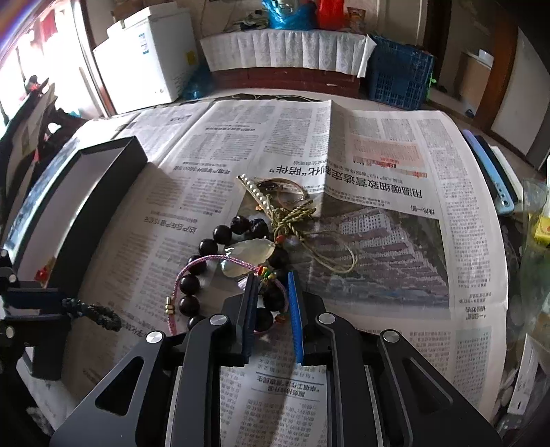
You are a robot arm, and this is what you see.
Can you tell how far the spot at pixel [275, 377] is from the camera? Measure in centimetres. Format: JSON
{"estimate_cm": 10.2}
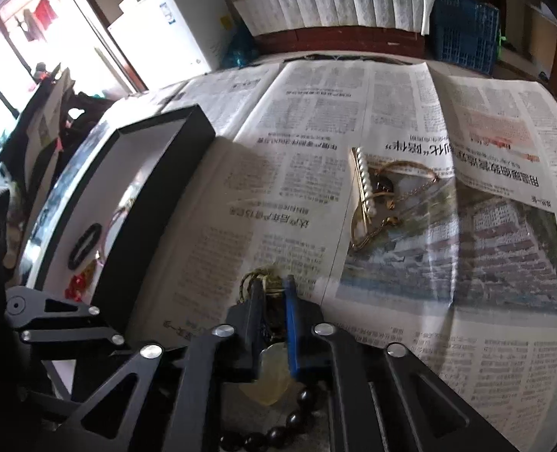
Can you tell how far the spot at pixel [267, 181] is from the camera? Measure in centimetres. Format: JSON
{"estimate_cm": 17.1}
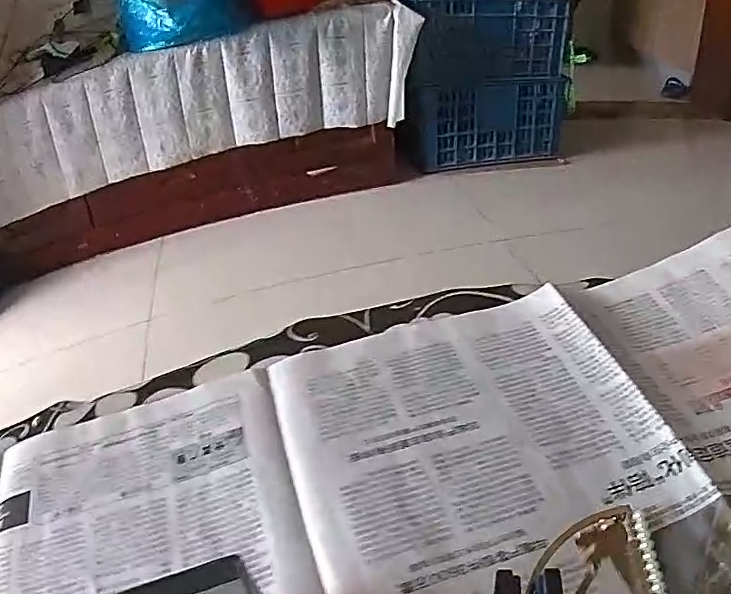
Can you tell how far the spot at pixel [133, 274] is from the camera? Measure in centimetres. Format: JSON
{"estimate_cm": 144.3}
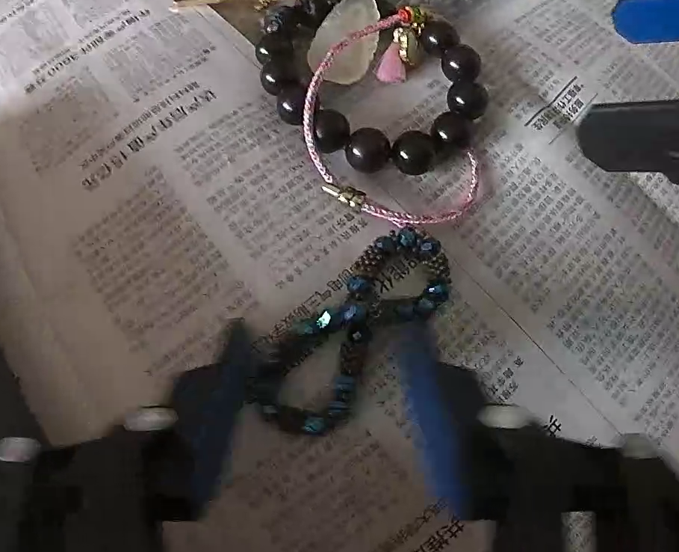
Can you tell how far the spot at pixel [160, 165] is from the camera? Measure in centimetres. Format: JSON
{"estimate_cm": 14.6}
